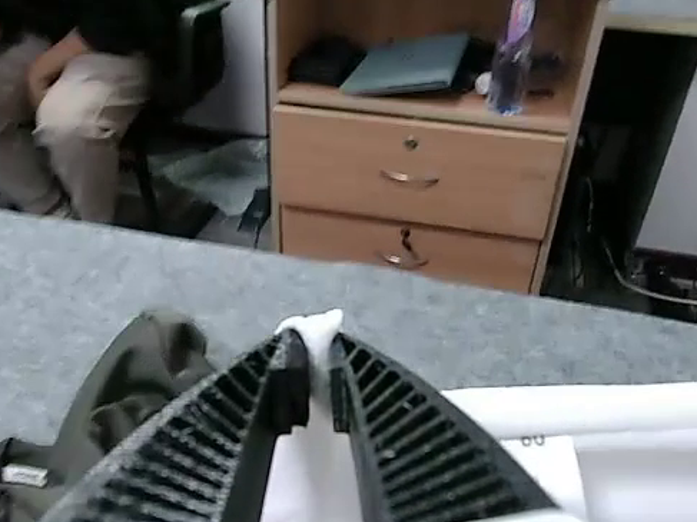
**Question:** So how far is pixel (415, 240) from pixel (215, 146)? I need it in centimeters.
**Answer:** 108.3

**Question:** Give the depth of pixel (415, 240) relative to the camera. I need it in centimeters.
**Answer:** 107.3

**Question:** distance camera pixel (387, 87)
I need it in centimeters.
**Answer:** 97.6

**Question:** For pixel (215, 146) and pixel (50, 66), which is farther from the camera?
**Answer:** pixel (215, 146)

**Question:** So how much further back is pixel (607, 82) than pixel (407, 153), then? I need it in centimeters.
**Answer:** 29.8

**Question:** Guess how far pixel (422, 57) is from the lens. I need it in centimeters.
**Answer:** 104.7

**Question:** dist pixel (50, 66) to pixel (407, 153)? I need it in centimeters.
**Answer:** 76.9

